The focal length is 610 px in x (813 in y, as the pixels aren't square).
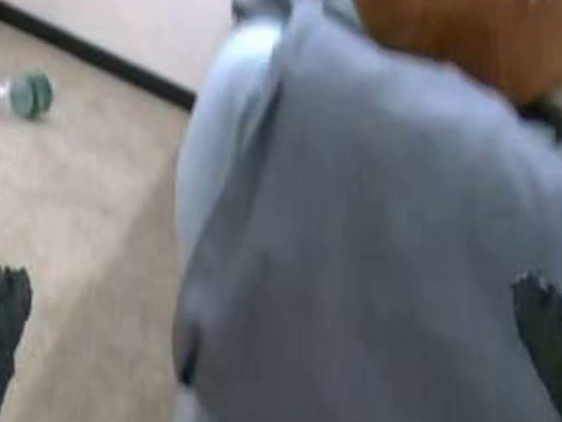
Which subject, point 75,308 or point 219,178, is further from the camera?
point 75,308

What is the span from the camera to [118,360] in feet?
2.116

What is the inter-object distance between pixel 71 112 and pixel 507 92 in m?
0.959

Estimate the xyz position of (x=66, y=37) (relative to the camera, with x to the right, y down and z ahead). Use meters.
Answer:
(-0.629, -0.377, 1.762)

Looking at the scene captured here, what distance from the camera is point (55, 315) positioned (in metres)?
0.659

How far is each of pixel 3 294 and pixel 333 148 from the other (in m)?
0.202

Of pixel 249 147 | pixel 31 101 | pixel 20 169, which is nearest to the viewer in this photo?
pixel 249 147

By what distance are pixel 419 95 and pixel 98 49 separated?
1613 millimetres

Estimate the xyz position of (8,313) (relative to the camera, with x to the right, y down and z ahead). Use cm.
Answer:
(-5.2, 1.4, 11.0)

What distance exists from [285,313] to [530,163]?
135mm

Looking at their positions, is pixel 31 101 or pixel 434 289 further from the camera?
pixel 31 101

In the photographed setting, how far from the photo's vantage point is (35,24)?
5.745 feet

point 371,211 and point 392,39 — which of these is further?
point 392,39

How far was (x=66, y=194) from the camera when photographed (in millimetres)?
943

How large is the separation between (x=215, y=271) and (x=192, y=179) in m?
0.067

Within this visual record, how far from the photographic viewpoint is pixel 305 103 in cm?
29.4

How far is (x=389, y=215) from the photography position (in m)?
0.296

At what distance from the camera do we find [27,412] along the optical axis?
20.22 inches

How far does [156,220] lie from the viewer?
1024 millimetres

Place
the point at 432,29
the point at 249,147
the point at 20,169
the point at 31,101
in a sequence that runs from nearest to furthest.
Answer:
1. the point at 249,147
2. the point at 432,29
3. the point at 20,169
4. the point at 31,101

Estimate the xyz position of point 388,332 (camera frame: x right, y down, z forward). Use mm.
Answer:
(52, 46, 301)

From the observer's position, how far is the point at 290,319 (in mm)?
298

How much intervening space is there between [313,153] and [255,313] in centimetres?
6.4
